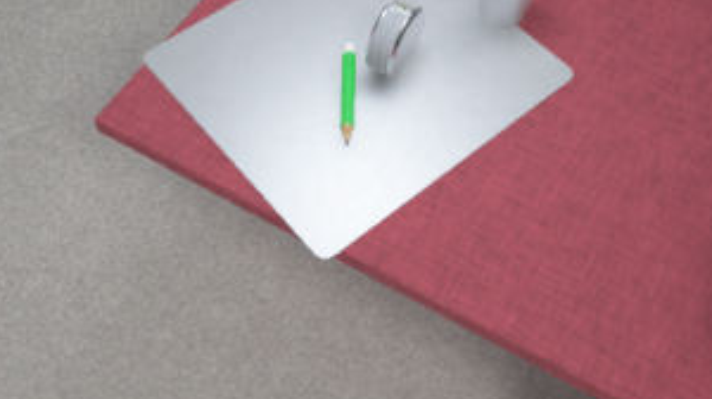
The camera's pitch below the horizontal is 60 deg.
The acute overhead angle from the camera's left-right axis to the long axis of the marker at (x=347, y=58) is 89 deg.
